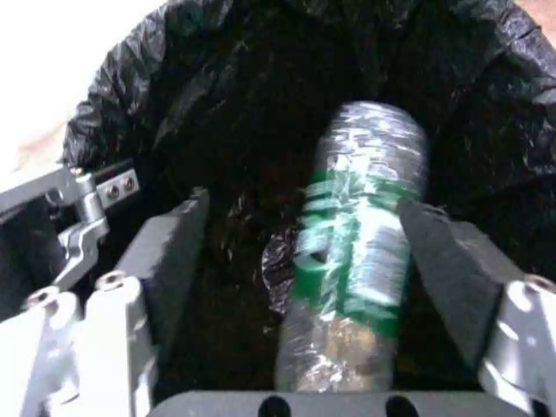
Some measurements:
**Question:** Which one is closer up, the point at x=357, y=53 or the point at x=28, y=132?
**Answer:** The point at x=357, y=53

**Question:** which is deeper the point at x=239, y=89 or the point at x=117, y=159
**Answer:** The point at x=239, y=89

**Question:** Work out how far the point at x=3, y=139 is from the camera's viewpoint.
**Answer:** 40.6 cm

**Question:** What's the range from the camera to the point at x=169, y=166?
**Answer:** 19.3 cm

